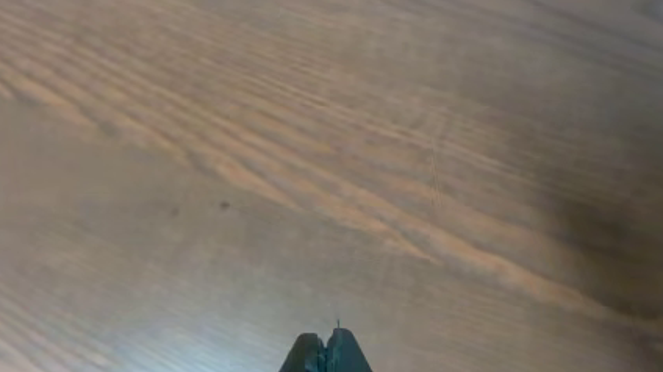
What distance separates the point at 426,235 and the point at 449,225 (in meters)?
0.018

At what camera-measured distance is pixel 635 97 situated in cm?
38.1

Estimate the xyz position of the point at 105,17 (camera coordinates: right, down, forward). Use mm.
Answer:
(-201, -150, 447)

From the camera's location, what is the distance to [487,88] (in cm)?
39.4

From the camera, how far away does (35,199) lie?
394 millimetres

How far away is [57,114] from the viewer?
1.371 ft

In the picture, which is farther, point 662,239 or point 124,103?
point 124,103

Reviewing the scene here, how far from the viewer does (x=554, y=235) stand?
0.354m

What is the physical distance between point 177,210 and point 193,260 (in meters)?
0.041

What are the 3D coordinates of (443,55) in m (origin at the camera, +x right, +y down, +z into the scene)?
(0.089, -0.104, 0.406)

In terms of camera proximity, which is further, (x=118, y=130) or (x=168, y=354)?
(x=118, y=130)

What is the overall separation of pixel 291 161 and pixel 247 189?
39mm

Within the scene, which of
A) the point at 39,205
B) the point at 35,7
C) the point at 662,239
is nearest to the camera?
the point at 662,239

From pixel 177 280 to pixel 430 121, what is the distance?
0.222m

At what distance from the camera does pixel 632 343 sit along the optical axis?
0.327m

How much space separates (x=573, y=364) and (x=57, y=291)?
0.362 metres

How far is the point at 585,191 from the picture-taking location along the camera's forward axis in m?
0.362

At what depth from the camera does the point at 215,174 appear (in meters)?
0.389

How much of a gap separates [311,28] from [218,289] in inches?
8.86

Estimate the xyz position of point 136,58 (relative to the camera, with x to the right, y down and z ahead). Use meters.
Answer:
(-0.166, -0.109, 0.429)

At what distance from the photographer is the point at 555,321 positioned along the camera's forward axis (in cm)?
33.5

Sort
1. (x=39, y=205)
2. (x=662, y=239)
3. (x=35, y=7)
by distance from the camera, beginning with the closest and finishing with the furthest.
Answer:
1. (x=662, y=239)
2. (x=39, y=205)
3. (x=35, y=7)
